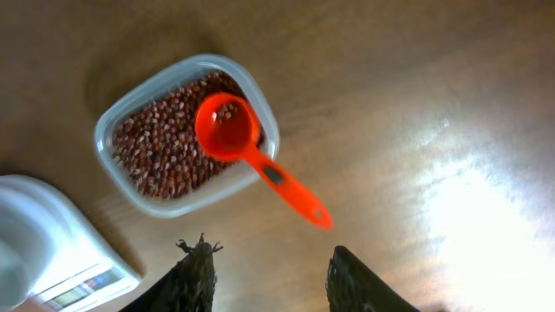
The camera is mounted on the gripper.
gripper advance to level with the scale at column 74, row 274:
21 centimetres
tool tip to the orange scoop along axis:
17 centimetres
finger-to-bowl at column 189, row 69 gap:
18 centimetres
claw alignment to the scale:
left 28 centimetres and down 24 centimetres
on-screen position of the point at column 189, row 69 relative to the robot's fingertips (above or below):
above
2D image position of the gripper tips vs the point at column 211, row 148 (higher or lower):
lower
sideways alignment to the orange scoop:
left 4 centimetres
